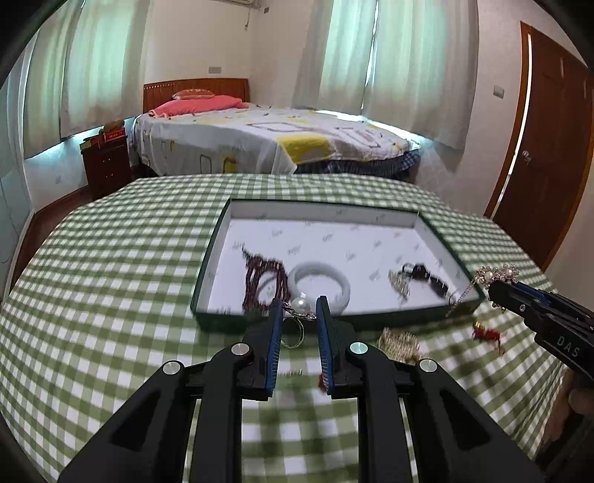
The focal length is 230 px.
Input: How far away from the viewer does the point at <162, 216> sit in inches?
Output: 13.2 inches.
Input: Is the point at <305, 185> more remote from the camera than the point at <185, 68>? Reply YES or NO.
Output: NO.
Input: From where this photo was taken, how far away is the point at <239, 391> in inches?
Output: 2.4 inches.
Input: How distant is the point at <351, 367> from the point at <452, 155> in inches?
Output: 74.2 inches.
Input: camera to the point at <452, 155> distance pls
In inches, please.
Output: 53.3 inches.
